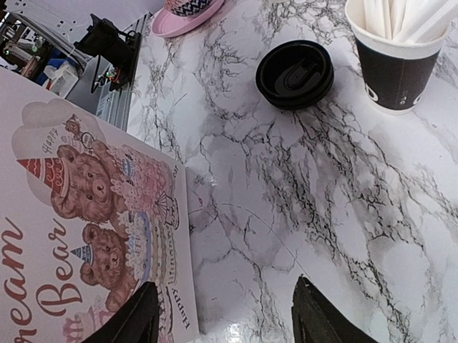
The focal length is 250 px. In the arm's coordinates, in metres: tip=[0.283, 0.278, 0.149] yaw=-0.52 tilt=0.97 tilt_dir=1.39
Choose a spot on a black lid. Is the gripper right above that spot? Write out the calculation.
Black lid: pixel (295, 75)
Spot straight below the gripper: (291, 282)
Offset right in the picture ≈ 0.039 m
Offset up in the picture ≈ 0.218 m
Picture right, in the arm's axes = (cos(yaw), sin(yaw)) = (cos(-0.52), sin(-0.52)) = (0.868, -0.497)
Picture up, in the arm's axes = (-sin(yaw), cos(yaw)) = (0.497, 0.868)
Move = offset right × picture right + offset up × picture up = 0.039 × (0.868, -0.497) + 0.218 × (0.497, 0.868) = (0.142, 0.170) m
Target = tip + move = (0.283, 0.278) + (0.142, 0.170) = (0.425, 0.448) m
Length of the move = √(0.142² + 0.170²) = 0.222 m
Lined up (within 0.02 m)? 0.222 ≥ 0.02, so no
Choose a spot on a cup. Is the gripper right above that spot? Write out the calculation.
Cup: pixel (396, 68)
Spot straight below the gripper: (291, 282)
Offset right in the picture ≈ 0.125 m
Offset up in the picture ≈ 0.138 m
Picture right, in the arm's axes = (cos(yaw), sin(yaw)) = (cos(-0.52), sin(-0.52)) = (0.868, -0.497)
Picture up, in the arm's axes = (-sin(yaw), cos(yaw)) = (0.497, 0.868)
Move = offset right × picture right + offset up × picture up = 0.125 × (0.868, -0.497) + 0.138 × (0.497, 0.868) = (0.177, 0.058) m
Target = tip + move = (0.283, 0.278) + (0.177, 0.058) = (0.460, 0.336) m
Length of the move = √(0.177² + 0.058²) = 0.186 m
Lined up (within 0.02 m)? 0.186 ≥ 0.02, so no
